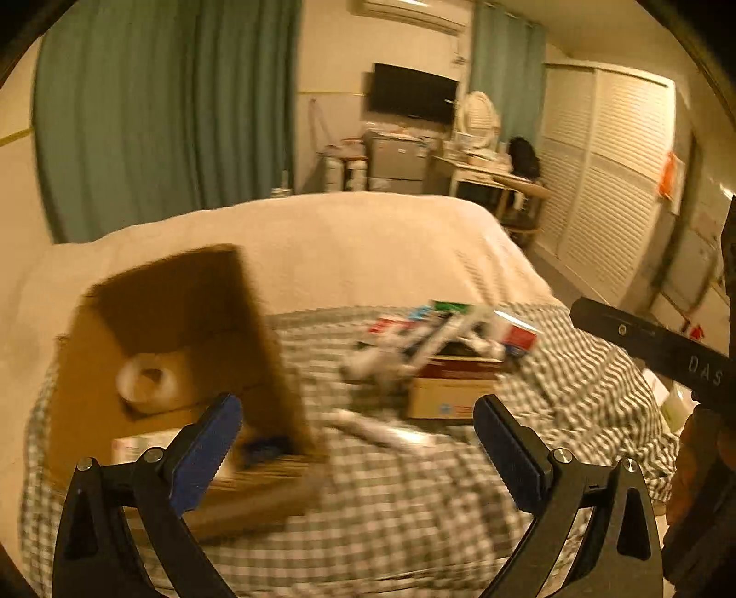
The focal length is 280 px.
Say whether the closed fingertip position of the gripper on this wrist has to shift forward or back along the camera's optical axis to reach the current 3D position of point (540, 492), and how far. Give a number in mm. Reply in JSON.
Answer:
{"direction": "back", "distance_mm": 76}

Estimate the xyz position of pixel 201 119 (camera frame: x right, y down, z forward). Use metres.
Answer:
(-1.182, -1.480, 1.520)

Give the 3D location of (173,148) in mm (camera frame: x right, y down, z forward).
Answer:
(-1343, -1218, 1479)

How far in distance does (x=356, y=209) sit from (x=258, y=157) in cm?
183.2

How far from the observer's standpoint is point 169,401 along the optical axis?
0.899 ft

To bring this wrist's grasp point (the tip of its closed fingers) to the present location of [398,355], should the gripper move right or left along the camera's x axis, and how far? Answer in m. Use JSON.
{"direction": "right", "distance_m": 0.046}

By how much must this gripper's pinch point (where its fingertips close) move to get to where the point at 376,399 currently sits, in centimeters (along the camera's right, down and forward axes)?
(2.2, 6.4, 19.5)

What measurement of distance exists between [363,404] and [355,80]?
2.263 m

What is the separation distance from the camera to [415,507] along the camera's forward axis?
0.227 metres

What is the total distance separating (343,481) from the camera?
0.247m

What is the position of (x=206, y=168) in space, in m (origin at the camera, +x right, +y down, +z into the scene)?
(-1.185, -1.159, 1.782)

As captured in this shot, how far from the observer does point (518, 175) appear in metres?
1.996

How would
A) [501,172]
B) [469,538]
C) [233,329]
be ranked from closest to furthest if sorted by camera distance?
[469,538], [233,329], [501,172]

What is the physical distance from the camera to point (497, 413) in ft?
0.288

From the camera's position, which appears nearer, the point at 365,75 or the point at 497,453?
the point at 497,453

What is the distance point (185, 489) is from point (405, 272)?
45.7 cm

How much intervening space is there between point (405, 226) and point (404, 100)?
189.1 centimetres

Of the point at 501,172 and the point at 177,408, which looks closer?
the point at 177,408

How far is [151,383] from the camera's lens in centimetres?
28.7

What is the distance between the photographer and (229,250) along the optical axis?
0.289 m

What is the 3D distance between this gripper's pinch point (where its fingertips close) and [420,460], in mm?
193

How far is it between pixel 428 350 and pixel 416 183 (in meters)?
1.920

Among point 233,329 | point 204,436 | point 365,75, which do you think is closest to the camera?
point 204,436

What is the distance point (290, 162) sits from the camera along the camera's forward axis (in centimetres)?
194.2

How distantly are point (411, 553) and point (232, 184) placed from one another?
2.427m

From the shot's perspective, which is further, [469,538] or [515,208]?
[515,208]

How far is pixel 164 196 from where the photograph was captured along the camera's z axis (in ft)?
4.801
